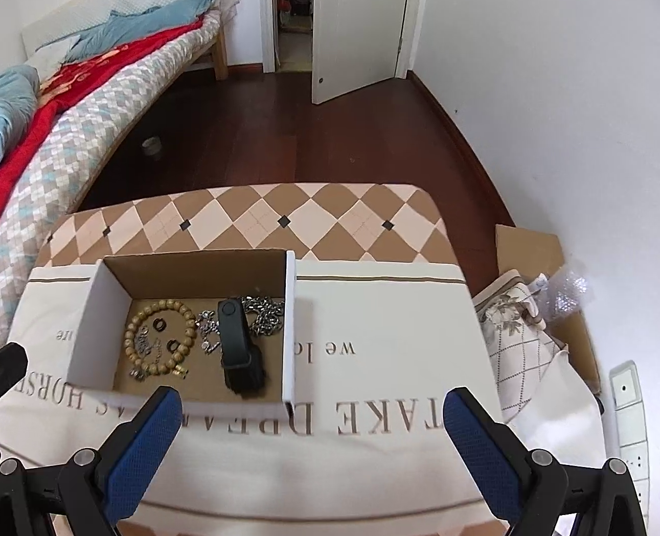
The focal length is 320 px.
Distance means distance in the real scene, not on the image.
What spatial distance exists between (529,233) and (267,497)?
0.784 m

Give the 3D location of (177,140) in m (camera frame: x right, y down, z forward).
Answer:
(-0.688, -0.609, 1.252)

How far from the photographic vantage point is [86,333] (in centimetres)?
19.9

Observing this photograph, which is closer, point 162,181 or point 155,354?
point 155,354

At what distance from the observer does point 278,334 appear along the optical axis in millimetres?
277

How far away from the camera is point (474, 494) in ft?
0.654

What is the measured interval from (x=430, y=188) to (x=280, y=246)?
37.59 inches

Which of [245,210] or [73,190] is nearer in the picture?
[245,210]

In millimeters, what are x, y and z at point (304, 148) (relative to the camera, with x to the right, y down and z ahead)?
(-98, -486, 1216)

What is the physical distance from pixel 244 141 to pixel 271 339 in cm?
118.1

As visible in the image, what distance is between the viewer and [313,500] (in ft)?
0.642

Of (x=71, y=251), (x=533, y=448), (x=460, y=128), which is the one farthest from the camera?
(x=460, y=128)

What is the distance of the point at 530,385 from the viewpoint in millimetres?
499

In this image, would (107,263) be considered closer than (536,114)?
Yes

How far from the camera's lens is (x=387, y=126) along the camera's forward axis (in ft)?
4.550

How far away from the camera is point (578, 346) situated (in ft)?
1.912

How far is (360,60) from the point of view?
148.5 centimetres

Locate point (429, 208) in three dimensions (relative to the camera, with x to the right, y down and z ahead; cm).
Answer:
(13.0, -7.9, 39.3)

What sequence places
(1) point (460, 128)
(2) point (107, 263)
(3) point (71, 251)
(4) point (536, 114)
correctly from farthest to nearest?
(1) point (460, 128) > (4) point (536, 114) > (3) point (71, 251) > (2) point (107, 263)

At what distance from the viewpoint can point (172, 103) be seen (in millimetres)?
1502

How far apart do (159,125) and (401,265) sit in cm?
157.8

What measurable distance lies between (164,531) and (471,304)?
1.207ft

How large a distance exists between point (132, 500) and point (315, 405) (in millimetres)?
198
